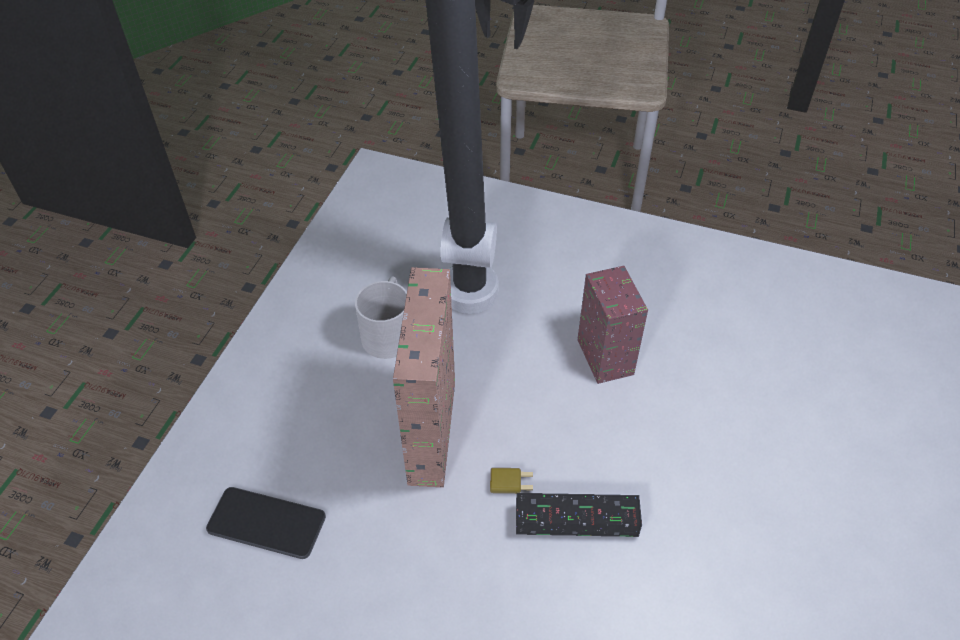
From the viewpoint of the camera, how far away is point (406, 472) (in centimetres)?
127.9

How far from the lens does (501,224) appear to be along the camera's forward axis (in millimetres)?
1658

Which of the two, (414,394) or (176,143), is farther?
(176,143)

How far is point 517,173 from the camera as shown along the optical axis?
276.9 centimetres

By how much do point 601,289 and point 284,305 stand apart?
55.7cm

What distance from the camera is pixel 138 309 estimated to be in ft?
7.946

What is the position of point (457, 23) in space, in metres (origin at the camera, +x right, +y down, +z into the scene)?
(-0.026, -0.341, 1.022)

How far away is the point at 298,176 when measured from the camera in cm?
276.6

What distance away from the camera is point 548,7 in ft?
8.302

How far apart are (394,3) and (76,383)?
1.912m

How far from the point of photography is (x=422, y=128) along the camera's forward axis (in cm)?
291.4

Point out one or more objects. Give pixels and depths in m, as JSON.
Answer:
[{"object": "plug", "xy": [508, 480], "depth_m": 1.295}]

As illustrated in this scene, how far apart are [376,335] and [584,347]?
337 mm

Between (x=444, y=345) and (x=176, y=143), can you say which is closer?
(x=444, y=345)

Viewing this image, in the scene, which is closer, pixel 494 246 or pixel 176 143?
pixel 494 246

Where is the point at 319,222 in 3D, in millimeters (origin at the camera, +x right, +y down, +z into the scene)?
(-300, -183, 1665)

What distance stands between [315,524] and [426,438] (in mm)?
214

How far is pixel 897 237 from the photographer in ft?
8.468
